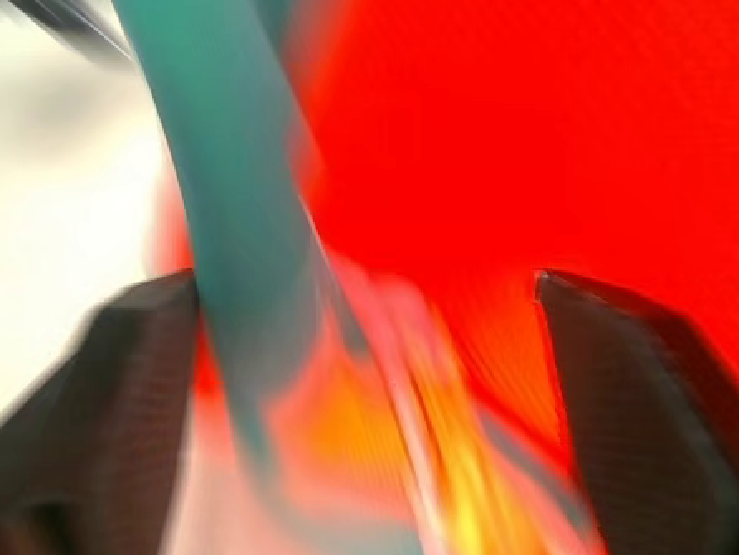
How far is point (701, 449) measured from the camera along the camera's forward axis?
0.063 meters

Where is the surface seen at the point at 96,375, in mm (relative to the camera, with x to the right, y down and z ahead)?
(-29, 11, 69)

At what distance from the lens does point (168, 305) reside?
81 mm

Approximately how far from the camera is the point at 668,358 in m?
0.071

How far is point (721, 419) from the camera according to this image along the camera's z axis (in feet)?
0.213

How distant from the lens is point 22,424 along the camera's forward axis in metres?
0.066

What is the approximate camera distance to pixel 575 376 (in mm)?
92

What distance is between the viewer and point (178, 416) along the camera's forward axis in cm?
8.5

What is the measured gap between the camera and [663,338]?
0.073 meters

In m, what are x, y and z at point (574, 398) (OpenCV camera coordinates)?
(0.028, 0.017, 0.093)

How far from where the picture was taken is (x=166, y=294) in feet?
0.277

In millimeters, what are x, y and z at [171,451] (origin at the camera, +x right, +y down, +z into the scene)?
(-25, 22, 82)
